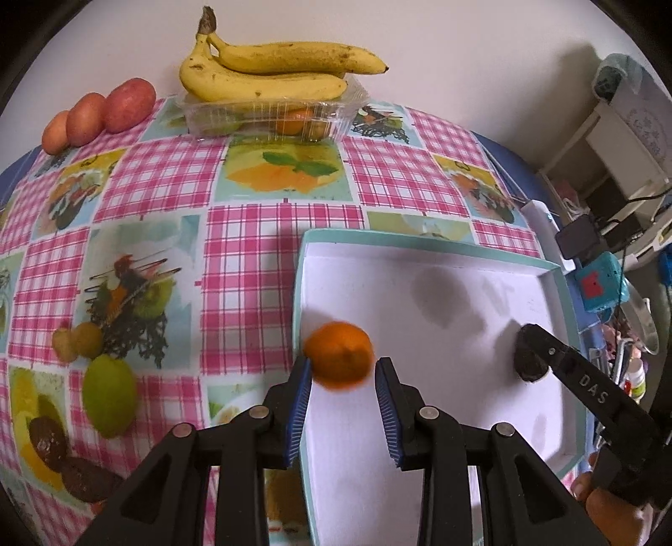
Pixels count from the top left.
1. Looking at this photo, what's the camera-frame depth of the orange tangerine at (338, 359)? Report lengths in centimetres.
12.6
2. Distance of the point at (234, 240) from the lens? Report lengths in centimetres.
17.2
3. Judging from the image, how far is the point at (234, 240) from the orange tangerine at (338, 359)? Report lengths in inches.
4.5
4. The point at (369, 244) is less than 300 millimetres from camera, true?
yes
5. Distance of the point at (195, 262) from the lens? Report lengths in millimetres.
161
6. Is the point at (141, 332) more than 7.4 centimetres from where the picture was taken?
yes
